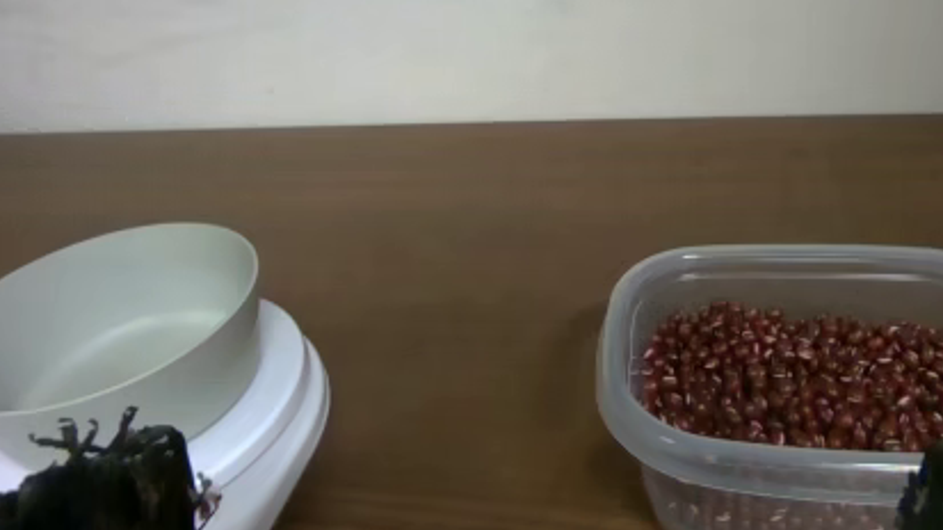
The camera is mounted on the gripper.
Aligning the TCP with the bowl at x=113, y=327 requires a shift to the left.
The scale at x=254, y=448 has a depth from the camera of 28.7cm.
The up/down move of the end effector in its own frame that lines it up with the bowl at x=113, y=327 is 12.3cm down.
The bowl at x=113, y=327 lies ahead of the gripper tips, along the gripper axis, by 20.9cm.
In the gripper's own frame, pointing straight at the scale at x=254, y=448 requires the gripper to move down.
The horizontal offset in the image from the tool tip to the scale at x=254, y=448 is 12.0cm left.
